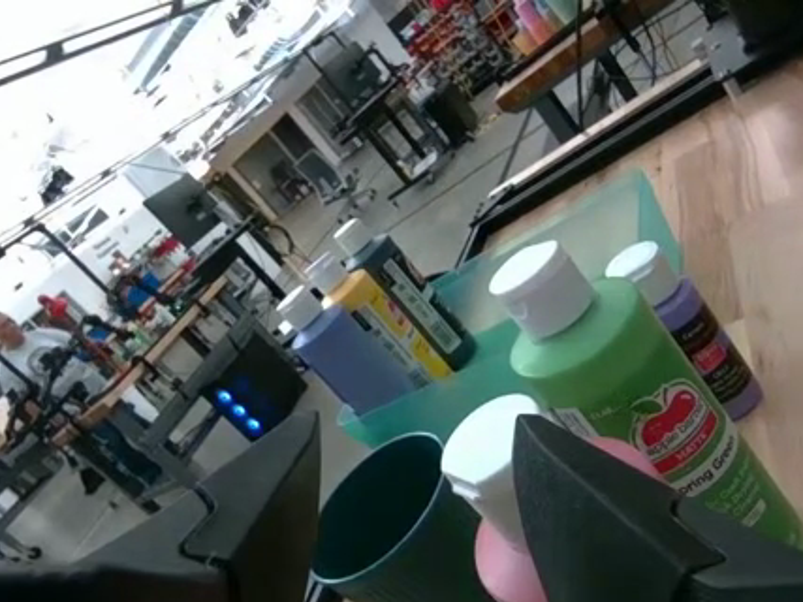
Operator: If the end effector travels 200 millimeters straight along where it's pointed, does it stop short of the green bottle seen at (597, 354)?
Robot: no
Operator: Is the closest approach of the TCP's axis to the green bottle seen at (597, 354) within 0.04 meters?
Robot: no
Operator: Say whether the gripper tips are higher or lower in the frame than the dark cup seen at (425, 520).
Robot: higher
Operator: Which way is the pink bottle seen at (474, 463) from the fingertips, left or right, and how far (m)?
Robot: 0.012 right
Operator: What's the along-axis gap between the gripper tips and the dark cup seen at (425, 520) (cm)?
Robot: 10.0
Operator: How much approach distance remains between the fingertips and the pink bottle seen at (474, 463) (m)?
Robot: 0.017
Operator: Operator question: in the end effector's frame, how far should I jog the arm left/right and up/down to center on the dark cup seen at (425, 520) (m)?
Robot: 0.010 right and 0.087 down
